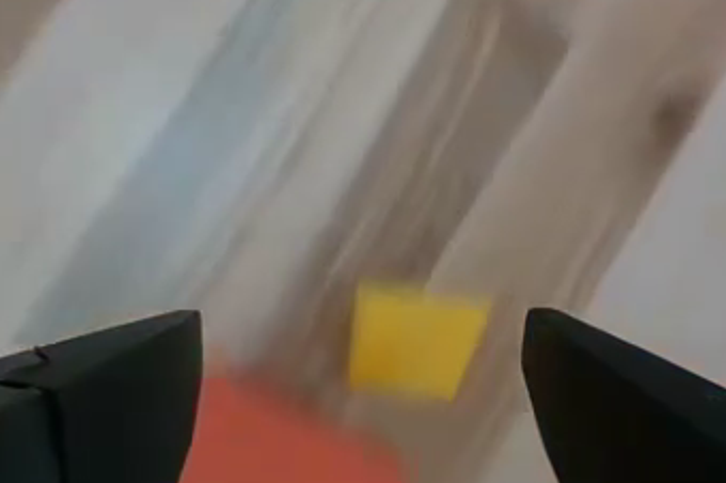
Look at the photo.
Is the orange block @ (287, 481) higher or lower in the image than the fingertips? lower
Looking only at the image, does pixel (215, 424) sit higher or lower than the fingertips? lower
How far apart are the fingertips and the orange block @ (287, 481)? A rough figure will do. approx. 0.09 meters
